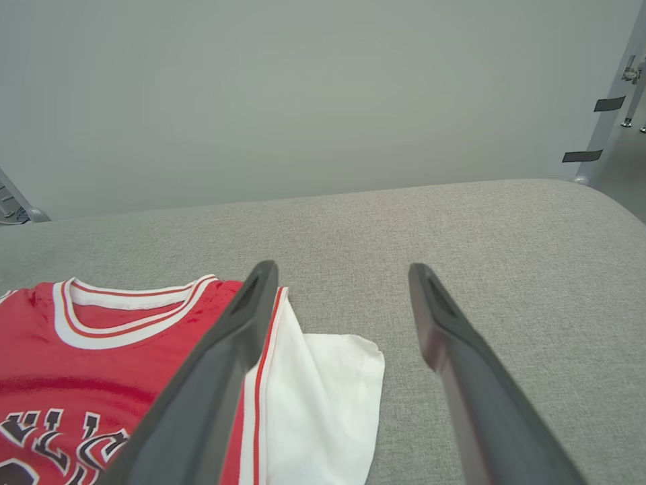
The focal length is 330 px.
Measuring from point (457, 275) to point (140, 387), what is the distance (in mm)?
272

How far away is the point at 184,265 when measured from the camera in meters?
0.348

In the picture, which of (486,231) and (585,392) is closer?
(585,392)

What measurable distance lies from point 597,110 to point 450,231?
0.422 metres

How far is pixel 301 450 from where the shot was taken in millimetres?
199

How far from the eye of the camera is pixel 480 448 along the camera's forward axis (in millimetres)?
57

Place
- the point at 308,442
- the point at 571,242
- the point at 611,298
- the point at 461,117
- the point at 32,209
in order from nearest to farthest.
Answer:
the point at 308,442, the point at 611,298, the point at 571,242, the point at 461,117, the point at 32,209

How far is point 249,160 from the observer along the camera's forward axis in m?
0.640

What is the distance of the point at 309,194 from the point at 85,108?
0.437 meters

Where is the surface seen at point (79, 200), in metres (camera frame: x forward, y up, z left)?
(0.743, 0.095, 0.548)

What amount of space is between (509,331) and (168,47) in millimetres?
600

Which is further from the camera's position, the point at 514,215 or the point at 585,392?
the point at 514,215

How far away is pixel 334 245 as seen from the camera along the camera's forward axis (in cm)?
34.8

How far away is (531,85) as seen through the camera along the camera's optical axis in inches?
19.91

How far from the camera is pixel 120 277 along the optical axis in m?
0.347

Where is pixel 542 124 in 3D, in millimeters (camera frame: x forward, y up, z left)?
(546, 201, -376)

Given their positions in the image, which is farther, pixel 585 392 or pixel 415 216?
pixel 415 216

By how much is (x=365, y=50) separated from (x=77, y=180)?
0.647m

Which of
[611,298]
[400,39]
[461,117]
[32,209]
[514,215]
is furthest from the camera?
[32,209]

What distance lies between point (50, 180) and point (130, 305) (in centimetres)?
61.2

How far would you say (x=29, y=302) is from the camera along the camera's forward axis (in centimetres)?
32.1

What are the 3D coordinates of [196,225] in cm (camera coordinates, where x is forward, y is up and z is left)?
(41.5, 2.0, 15.8)

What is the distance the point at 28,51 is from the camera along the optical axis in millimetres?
530
